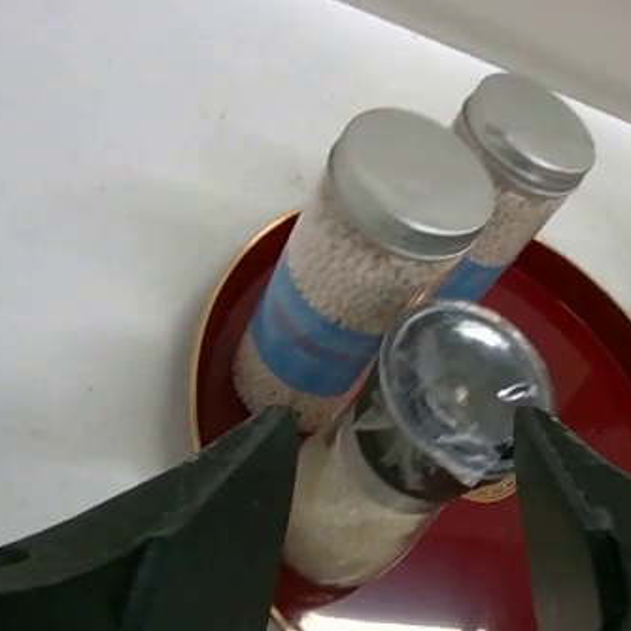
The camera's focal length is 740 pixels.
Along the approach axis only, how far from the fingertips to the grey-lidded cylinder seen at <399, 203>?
~10.0cm

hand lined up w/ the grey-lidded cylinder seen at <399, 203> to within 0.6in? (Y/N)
N

